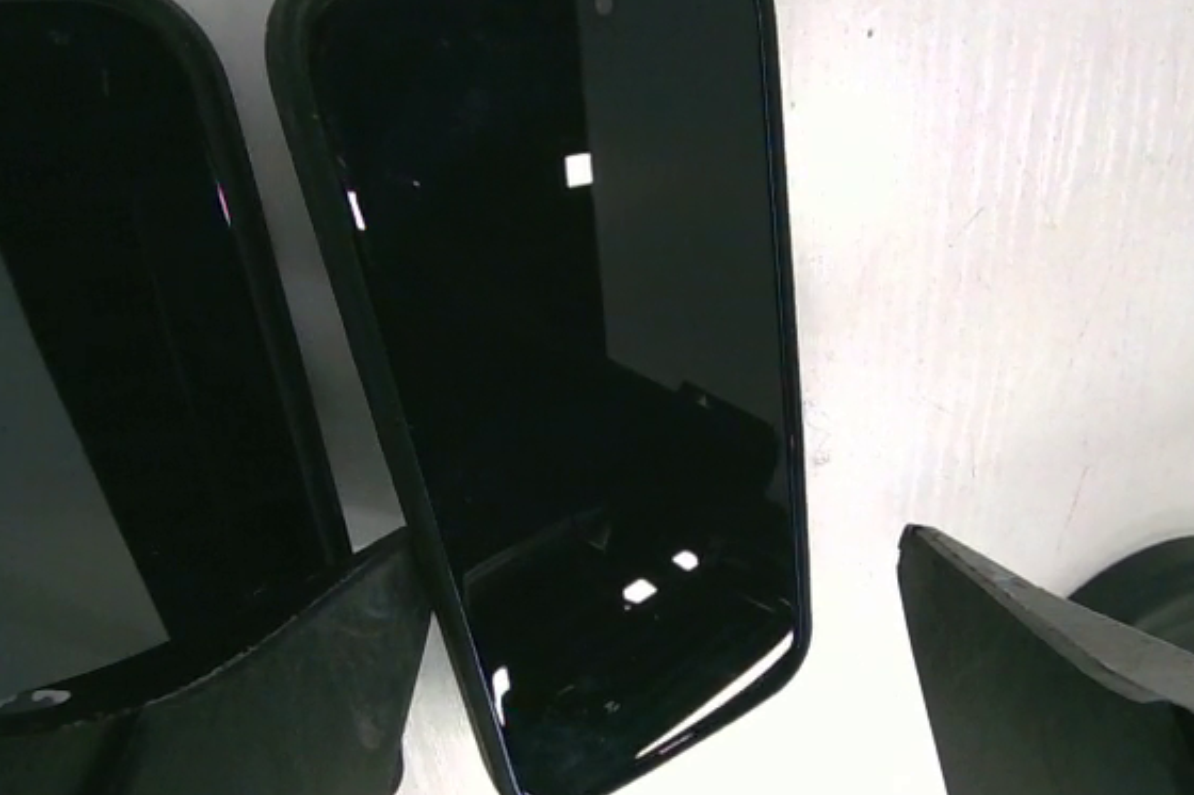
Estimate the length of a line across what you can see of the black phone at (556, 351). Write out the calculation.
True span: about 7.6 cm
Endpoints: (372, 405), (792, 284)
Apparent span = sqrt((792 - 372)^2 + (405 - 284)^2) = 437 px
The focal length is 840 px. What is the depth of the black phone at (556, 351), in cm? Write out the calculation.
Depth = focal length * true span / apparent span = 840 * 7.6 / 437 = 14.6 cm
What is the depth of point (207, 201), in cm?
11.7
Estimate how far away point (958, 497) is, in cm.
19.8
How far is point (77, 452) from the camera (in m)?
0.124
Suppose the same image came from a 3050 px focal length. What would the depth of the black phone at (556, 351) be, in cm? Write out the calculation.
Depth = focal length * true span / apparent span = 3050 * 7.6 / 437 = 53.0 cm
